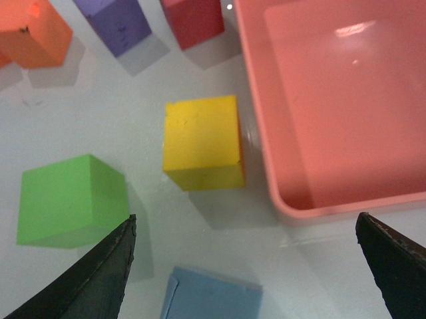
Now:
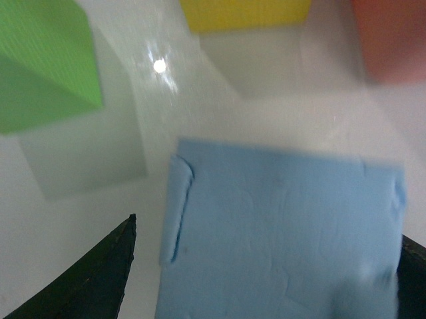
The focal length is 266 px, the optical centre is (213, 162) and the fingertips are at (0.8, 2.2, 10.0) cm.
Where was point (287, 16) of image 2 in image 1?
[235, 184]
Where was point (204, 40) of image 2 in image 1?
[191, 194]
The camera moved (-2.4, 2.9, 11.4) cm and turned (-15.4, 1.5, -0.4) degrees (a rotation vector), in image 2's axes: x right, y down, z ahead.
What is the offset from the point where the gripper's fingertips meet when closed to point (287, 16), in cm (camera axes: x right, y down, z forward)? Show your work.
In image 1: (235, 184)
Lens distortion: small
With the camera's turn undone = (235, 184) rotated by (15.4, -1.5, 0.4) degrees = (228, 112)
Parallax in y = 112 - 16 = 96 px
Pixels from centre = 112 - 162 = -50 px
Depth = (focal length × move down - pixels from centre × move ahead) / parallax = (266 × 2.9 - (-50) × 11.4) / 96 = (771.4 - (-570)) / 96 = 1341.4 / 96 = 14.0 cm
Right of the camera ≈ 4.0 cm
Down from the camera ≈ -7.8 cm
From the fingertips = (right, down, depth) - fingertips = (4.0, -7.8, 14.0) - (0.8, 2.2, 10.0) = (3.2, -10.0, 4.0) cm
Between the fingers? no
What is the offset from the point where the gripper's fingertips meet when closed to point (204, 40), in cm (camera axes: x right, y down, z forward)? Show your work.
In image 1: (191, 194)
Lens distortion: small
With the camera's turn undone = (191, 194) rotated by (15.4, -1.5, 0.4) degrees = (184, 122)
Parallax in y = 122 - 40 = 82 px
Pixels from centre = 122 - 162 = -40 px
Depth = (focal length × move down - pixels from centre × move ahead) / parallax = (266 × 2.9 - (-40) × 11.4) / 82 = (771.4 - (-456)) / 82 = 1227.4 / 82 = 15.0 cm
Right of the camera = (x - centre x) × depth / focal length = (204 - 213) × 15.0 / 266 = -0.5 cm
Down from the camera = (y - centre y) × depth / focal length = (40 - 162) × 15.0 / 266 = -6.9 cm
From the fingertips = (right, down, depth) - fingertips = (-0.5, -6.9, 15.0) - (0.8, 2.2, 10.0) = (-1.3, -9.1, 5.0) cm
Between the fingers? no
